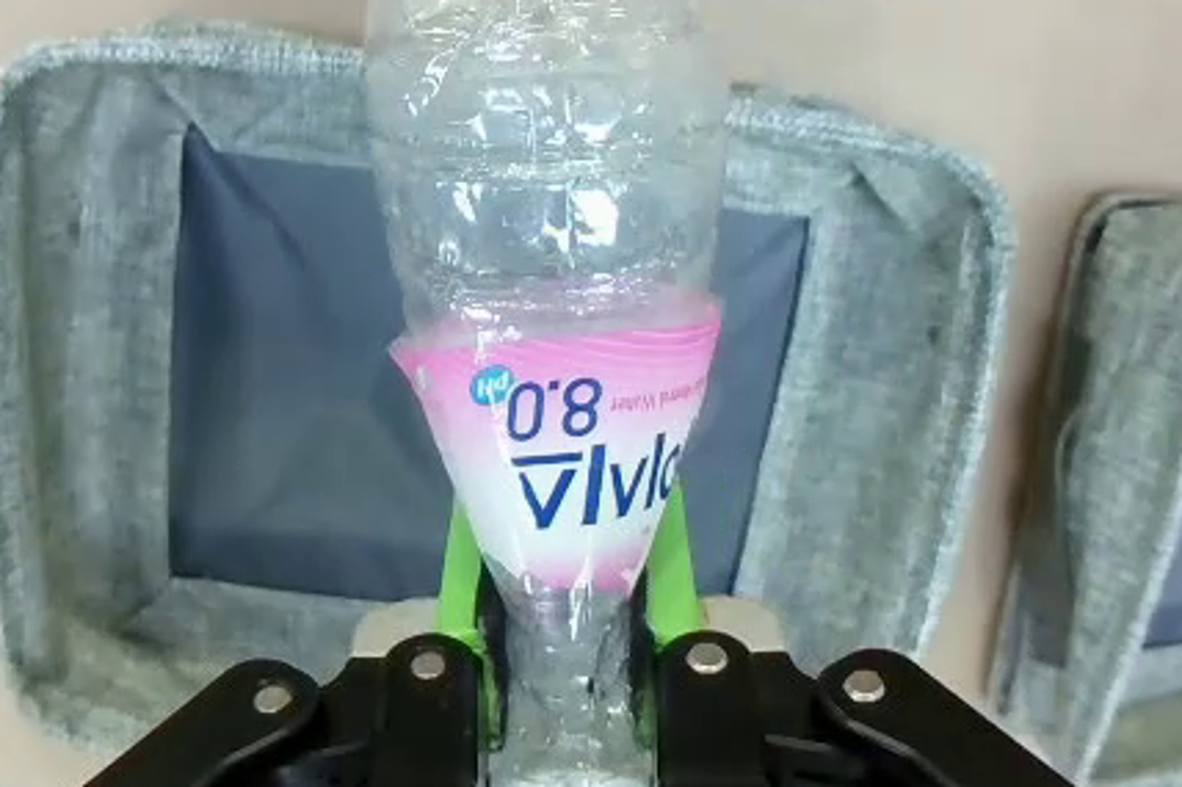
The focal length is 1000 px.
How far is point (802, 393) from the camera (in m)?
0.328
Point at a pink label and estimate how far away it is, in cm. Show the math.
Position in the image: (559, 434)
Edges: (556, 337), (589, 584)
Size in the image = sqrt((589 - 556)**2 + (584 - 337)**2) = 249 px
Physical size ~ 3.0 cm
Depth = focal length * physical size / size in the image = 1000 * 3.0 / 249 = 12.0 cm
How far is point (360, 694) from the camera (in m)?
0.104
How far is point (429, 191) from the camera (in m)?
0.118
